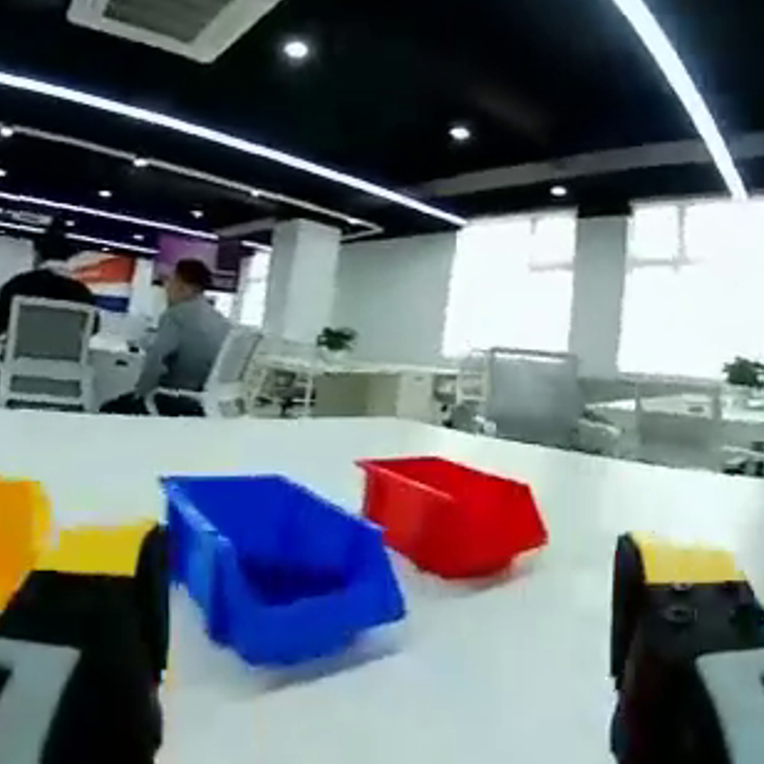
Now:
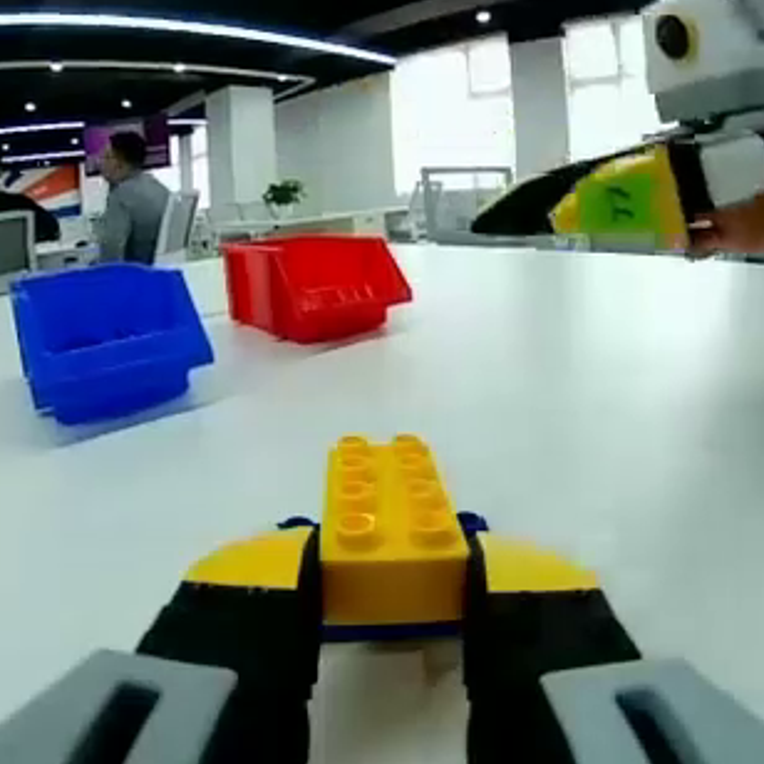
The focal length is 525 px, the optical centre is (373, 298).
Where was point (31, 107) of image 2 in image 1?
[105, 194]
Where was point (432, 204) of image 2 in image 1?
[495, 384]
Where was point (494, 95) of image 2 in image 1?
[555, 268]
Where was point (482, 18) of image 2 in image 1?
[556, 191]
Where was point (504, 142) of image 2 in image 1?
[560, 317]
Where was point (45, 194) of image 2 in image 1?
[98, 278]
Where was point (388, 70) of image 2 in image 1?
[455, 230]
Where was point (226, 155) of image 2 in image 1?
[285, 287]
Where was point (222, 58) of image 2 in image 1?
[298, 191]
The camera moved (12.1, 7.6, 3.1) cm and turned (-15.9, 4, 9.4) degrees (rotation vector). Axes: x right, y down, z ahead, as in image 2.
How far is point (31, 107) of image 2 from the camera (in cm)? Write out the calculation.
Match in image 1: (105, 194)
Lens distortion: too large to triangulate
Estimated depth ≈ 490.6 cm
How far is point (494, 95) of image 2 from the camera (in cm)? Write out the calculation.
Match in image 1: (555, 268)
Lens distortion: too large to triangulate
Estimated depth ≈ 492.0 cm
